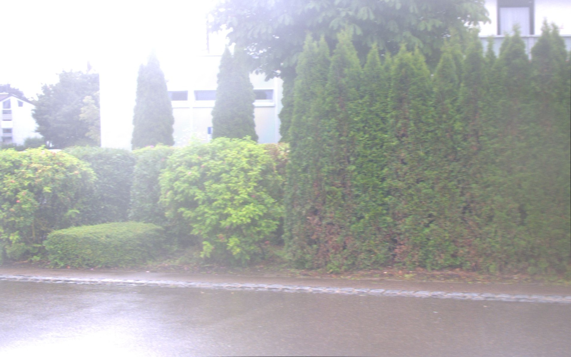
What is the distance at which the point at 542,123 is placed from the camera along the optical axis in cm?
1189

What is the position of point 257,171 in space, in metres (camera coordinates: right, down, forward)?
(-0.35, -0.05, 13.46)

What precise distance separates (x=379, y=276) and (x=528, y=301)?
237 cm

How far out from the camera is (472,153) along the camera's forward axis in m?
12.2

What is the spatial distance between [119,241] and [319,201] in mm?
2971

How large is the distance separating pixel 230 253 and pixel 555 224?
421cm

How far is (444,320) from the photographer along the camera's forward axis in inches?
485

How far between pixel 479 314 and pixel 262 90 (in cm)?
1480

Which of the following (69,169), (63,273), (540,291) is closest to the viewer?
(540,291)

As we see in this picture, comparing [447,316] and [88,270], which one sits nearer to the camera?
[447,316]

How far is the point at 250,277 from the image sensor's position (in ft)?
43.0

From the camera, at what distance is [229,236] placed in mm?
13315

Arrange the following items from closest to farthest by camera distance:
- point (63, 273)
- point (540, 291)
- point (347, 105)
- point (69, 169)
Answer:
point (540, 291) → point (347, 105) → point (63, 273) → point (69, 169)

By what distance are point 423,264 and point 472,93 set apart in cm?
216

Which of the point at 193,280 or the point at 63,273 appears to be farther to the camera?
the point at 63,273

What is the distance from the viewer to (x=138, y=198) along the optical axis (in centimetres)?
1792

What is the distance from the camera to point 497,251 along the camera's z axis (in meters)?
12.1

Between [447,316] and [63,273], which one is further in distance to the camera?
[63,273]

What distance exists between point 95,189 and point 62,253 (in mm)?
1782

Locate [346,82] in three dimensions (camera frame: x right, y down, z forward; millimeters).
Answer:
(788, -1147, 12792)

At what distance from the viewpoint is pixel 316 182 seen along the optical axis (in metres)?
12.8

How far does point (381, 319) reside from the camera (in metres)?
12.6

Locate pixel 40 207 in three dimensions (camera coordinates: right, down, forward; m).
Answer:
(-3.45, 0.46, 14.48)
